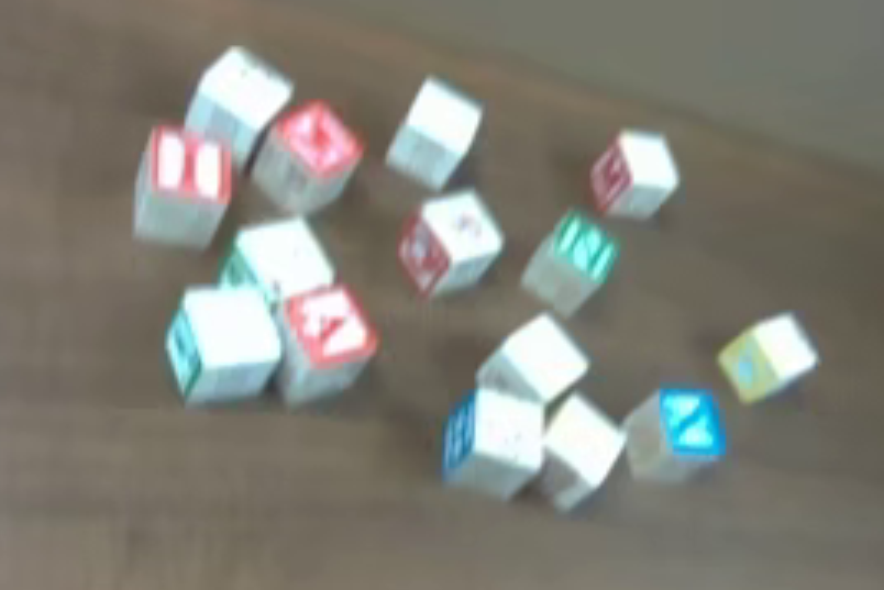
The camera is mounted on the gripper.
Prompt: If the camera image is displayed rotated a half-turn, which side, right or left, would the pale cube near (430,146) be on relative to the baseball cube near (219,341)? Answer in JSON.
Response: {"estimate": "left"}

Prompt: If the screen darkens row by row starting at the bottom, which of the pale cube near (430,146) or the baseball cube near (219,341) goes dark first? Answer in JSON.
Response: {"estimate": "the baseball cube"}

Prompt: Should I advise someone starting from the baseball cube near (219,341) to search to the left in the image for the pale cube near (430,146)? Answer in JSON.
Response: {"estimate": "no"}

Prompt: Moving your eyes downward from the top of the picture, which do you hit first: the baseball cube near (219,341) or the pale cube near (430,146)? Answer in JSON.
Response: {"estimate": "the pale cube"}

